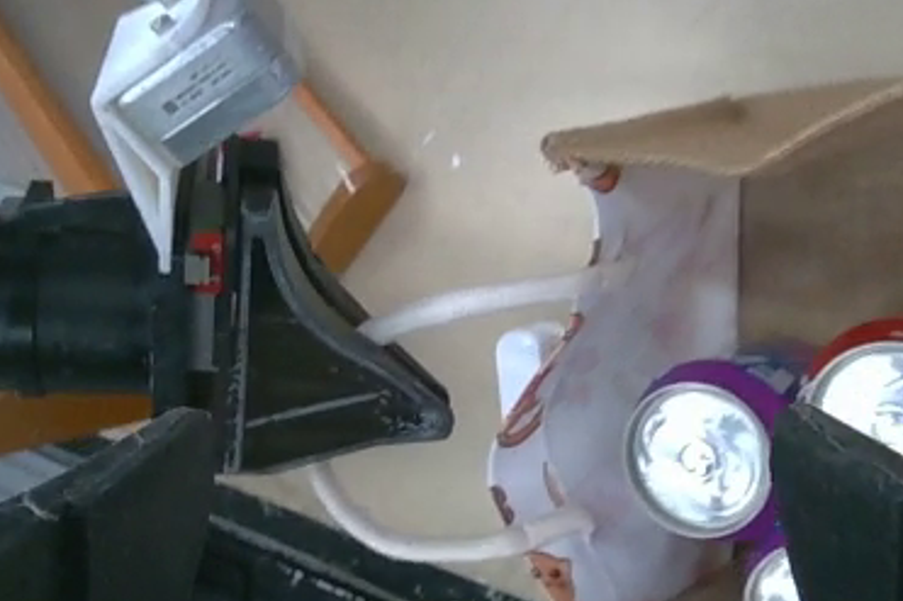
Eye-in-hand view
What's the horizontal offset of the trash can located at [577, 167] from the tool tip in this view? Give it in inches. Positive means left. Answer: not in the image
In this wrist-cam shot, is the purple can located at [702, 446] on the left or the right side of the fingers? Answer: right
